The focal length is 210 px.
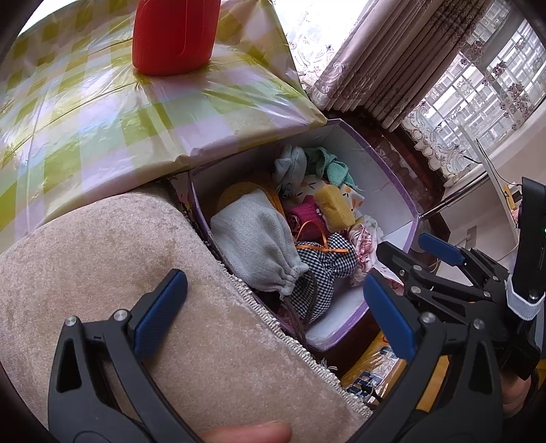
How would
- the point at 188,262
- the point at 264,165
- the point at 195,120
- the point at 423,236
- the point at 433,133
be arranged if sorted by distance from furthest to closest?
the point at 433,133, the point at 264,165, the point at 195,120, the point at 423,236, the point at 188,262

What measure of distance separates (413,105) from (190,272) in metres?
1.891

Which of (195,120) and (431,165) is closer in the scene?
(195,120)

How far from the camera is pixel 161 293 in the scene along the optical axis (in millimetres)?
83

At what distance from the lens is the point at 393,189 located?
350mm

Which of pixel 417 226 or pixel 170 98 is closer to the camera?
pixel 170 98

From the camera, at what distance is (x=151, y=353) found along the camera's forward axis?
6.1 cm

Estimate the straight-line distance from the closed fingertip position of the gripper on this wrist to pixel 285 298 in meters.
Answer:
0.094

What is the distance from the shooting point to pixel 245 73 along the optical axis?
0.922 ft

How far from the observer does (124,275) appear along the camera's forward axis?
0.289ft

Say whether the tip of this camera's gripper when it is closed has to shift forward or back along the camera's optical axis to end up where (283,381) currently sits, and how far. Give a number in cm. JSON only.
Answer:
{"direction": "back", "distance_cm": 3.9}

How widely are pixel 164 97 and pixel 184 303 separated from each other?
245 millimetres

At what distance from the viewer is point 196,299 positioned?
0.335 feet

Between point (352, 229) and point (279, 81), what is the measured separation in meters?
0.268

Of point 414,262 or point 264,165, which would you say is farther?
point 264,165

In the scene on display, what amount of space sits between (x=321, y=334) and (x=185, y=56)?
0.402 m

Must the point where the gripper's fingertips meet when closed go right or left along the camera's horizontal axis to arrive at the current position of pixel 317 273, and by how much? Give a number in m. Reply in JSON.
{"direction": "right", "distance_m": 0.051}

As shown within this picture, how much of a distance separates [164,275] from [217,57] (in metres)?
0.369

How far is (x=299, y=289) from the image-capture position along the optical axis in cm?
23.9

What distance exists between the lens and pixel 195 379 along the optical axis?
71mm

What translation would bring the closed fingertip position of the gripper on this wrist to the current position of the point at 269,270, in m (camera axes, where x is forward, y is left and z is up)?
(0.069, 0.006, -0.022)

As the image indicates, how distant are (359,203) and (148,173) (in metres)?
0.339

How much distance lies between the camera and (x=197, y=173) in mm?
221

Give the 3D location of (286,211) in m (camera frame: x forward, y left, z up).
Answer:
(0.295, -0.015, 0.001)

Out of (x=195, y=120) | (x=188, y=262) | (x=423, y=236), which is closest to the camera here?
(x=188, y=262)

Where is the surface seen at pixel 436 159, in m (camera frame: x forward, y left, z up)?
(1.426, -1.429, 0.473)

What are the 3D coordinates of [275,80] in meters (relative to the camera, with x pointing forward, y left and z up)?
(0.291, 0.000, 0.213)
